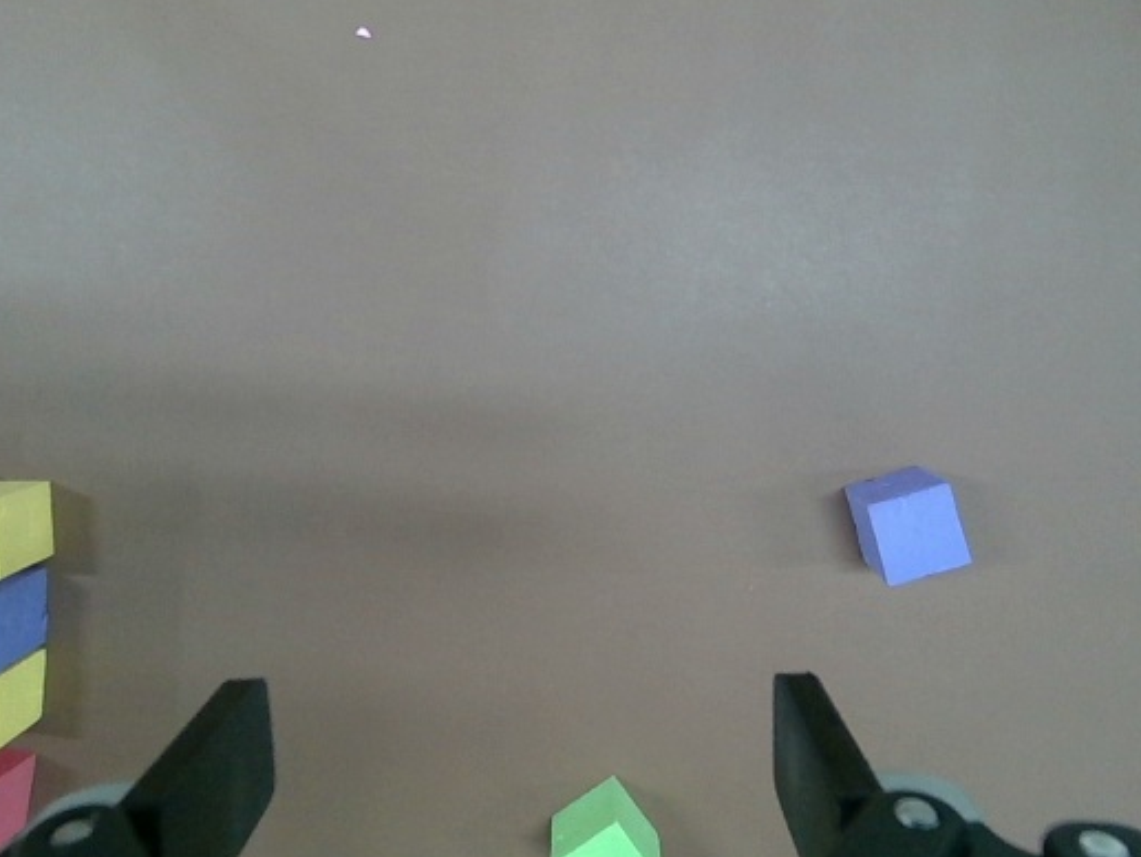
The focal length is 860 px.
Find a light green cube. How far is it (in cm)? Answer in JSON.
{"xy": [603, 833], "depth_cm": 61.0}
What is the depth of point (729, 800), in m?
0.661
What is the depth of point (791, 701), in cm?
13.8
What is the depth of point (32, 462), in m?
0.659
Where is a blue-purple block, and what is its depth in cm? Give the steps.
Location: (912, 535)
Endpoints: (894, 473), (922, 575)
Apparent size = sqrt((922 - 894)^2 + (575 - 473)^2) = 106 px
True size ≈ 7.4 cm
Depth = focal length * true size / apparent size = 860 * 7.4 / 106 = 60.0 cm
